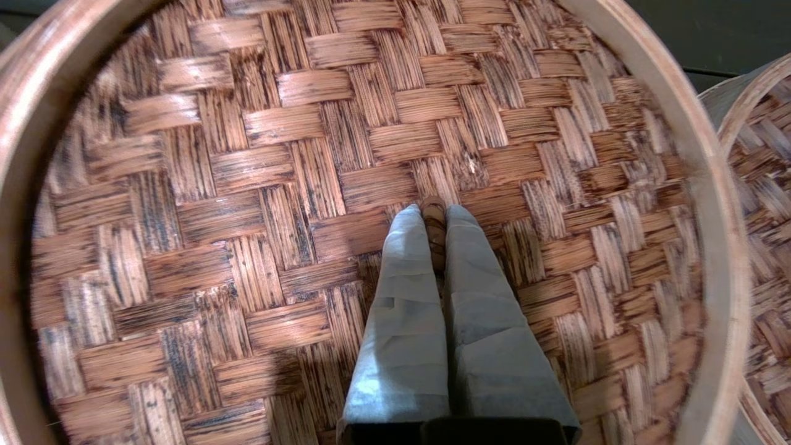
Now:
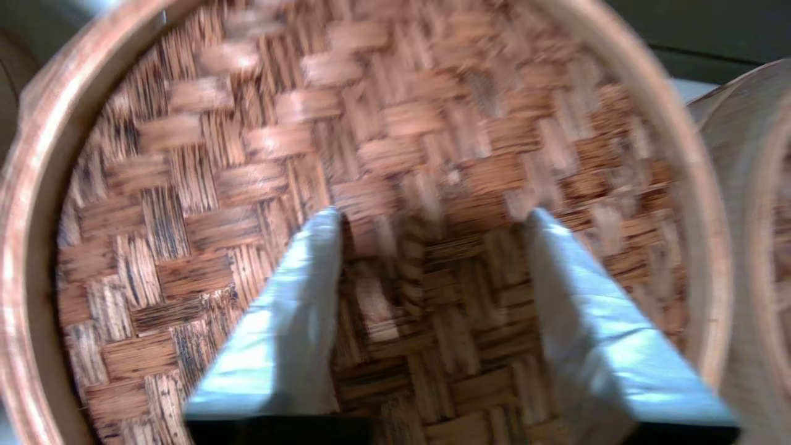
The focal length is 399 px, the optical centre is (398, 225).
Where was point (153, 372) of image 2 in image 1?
[138, 380]
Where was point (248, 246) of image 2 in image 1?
[249, 237]
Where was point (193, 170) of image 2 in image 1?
[188, 153]
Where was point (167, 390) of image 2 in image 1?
[153, 401]
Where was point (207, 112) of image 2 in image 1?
[204, 92]
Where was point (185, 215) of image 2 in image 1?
[178, 203]
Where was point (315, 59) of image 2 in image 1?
[322, 40]
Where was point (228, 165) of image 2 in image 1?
[228, 149]
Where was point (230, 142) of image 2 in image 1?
[230, 124]
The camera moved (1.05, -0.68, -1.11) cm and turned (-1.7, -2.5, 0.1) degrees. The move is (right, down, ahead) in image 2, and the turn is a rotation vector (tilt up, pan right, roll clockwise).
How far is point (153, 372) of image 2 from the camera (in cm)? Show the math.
Match in image 1: (138, 380)
Lens distortion: small
Without the rotation = (138, 380) rotated by (1.7, 2.5, -0.1) degrees = (165, 363)
Disparity in x = 165 - 153 = 12 px
Pixels from centre = 165 - 398 = -233 px
Depth = (focal length * move right - pixels from centre * move ahead) / disparity = (399 * 1.05 - (-233) * (-1.11)) / 12 = (418.95 - 258.63) / 12 = 160.32 / 12 = 13.4 cm
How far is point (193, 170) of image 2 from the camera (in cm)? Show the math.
Match in image 1: (188, 153)
Lens distortion: small
Without the rotation = (188, 153) rotated by (1.7, 2.5, -0.1) degrees = (208, 143)
Disparity in y = 143 - 170 = -27 px
Pixels from centre = 143 - 225 = -82 px
Depth = (focal length * move down - pixels from centre * move ahead) / disparity = (399 * (-0.68) - (-82) * (-1.11)) / (-27) = (-271.32 - 91.02) / (-27) = -362.34 / (-27) = 13.4 cm
